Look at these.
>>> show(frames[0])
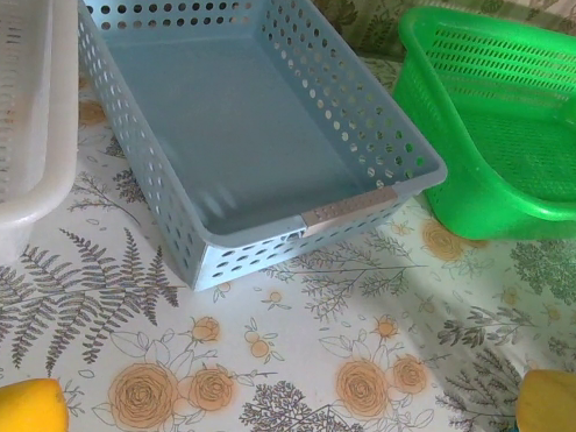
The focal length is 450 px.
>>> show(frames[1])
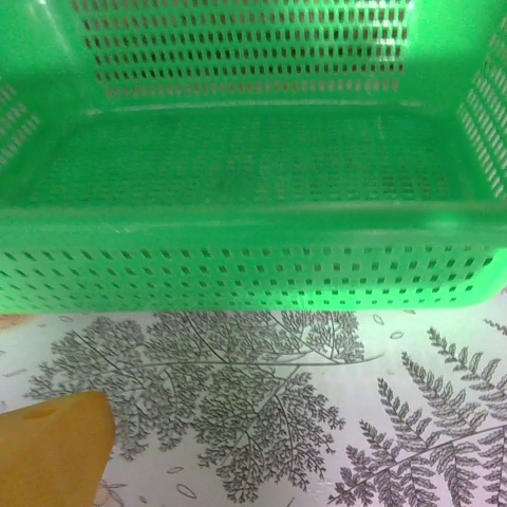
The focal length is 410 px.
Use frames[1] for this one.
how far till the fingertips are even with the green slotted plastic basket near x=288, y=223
4.1 cm forward.
